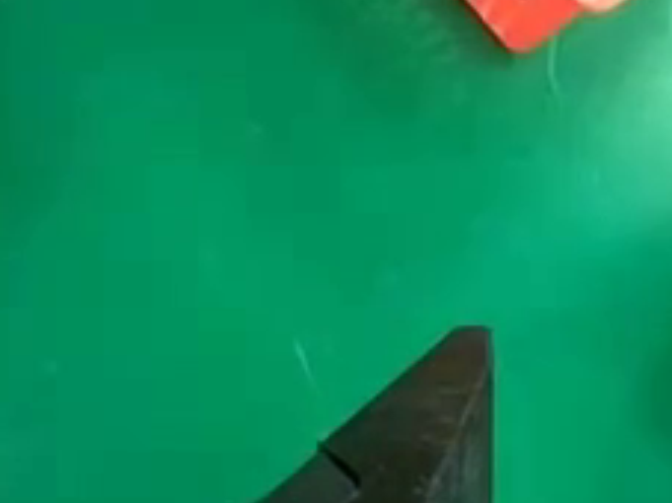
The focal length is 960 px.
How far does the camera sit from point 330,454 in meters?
0.077

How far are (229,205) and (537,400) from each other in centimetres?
10.0

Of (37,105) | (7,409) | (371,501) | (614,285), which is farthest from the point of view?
(614,285)

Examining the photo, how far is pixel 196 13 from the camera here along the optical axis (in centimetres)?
28.0

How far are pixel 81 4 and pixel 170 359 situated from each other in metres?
0.100

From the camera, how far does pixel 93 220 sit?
25.7 centimetres

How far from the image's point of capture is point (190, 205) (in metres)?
0.263

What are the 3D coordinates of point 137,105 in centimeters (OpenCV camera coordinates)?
(-5.1, -3.9, 26.9)

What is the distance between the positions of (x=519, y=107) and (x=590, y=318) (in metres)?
0.069

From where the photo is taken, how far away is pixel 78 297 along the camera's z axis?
0.821ft

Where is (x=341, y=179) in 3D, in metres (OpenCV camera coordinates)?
(0.003, -0.020, 0.275)

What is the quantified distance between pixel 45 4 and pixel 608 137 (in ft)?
0.548

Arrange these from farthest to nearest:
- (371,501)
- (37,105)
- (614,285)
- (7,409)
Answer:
(614,285), (37,105), (7,409), (371,501)

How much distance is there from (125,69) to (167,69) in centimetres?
1.1

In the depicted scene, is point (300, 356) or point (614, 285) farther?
point (614, 285)

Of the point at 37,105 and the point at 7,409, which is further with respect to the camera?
the point at 37,105

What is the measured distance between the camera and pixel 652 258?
290 mm

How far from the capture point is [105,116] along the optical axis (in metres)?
0.265

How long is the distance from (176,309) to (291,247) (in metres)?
0.034

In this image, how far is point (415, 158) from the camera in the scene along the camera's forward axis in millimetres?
282

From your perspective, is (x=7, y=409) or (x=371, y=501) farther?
(x=7, y=409)

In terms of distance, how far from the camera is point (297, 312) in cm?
26.1

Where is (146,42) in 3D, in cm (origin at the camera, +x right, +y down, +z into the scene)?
(-5.0, -5.7, 27.5)
